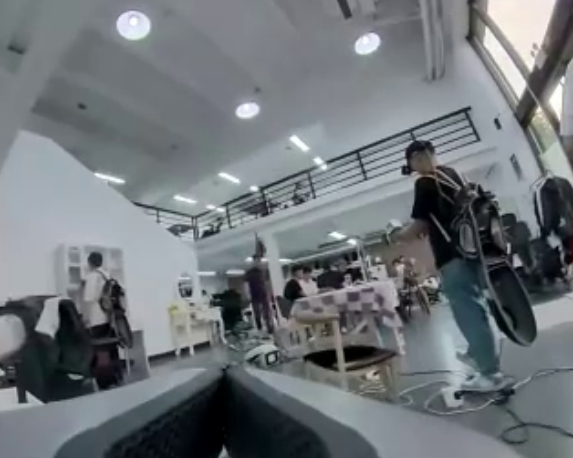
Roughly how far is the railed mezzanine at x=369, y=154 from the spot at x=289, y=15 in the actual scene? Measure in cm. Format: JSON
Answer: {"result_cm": 336}
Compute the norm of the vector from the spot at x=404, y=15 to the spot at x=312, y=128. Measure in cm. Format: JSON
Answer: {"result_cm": 314}
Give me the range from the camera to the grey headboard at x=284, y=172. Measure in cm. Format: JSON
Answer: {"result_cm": null}
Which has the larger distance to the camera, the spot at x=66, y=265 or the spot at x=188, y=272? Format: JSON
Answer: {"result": "spot at x=188, y=272"}
